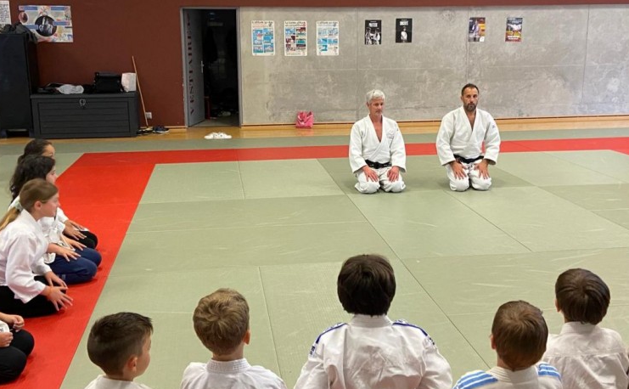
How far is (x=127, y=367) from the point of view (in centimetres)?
214

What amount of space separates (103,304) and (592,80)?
37.5ft

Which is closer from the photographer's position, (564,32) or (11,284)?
(11,284)

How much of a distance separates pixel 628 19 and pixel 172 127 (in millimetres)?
9024

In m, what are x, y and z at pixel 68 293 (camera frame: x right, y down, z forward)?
(-1.65, 0.66, 4.35)

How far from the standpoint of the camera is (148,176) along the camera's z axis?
7.88m

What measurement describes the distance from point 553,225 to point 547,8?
26.4 feet

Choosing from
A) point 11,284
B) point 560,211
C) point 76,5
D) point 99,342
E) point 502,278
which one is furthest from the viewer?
point 76,5

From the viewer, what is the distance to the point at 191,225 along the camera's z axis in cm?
585

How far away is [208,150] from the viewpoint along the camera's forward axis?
9.69m

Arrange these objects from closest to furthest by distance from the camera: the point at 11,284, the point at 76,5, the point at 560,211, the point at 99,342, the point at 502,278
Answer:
the point at 99,342 < the point at 11,284 < the point at 502,278 < the point at 560,211 < the point at 76,5

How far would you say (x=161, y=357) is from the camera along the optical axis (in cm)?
349

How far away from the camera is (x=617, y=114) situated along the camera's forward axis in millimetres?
12978

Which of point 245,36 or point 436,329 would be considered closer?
point 436,329

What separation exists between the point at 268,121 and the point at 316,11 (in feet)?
7.23

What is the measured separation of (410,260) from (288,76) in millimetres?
7706

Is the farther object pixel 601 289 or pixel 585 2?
pixel 585 2

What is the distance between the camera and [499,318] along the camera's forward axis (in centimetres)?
209

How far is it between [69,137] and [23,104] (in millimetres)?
908

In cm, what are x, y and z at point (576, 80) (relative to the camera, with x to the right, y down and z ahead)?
(518, -226, 1276)

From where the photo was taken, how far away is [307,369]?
2.37m

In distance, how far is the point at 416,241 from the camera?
17.6 feet

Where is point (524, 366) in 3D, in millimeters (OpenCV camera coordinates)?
(677, 555, 2107)
